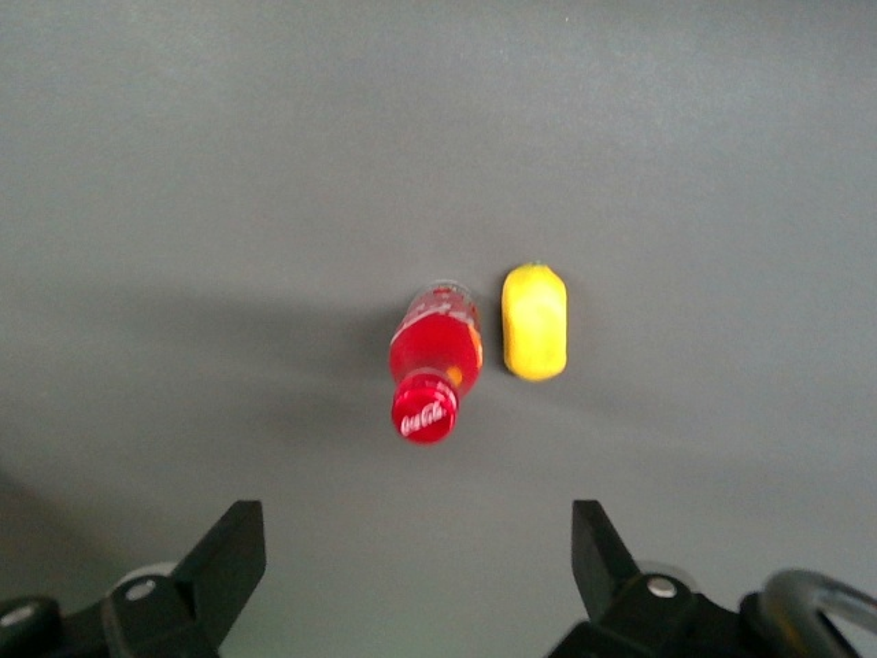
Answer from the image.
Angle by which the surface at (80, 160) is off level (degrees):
0
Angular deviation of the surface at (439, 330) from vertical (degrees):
18
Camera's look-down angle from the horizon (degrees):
75
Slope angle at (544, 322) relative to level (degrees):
2
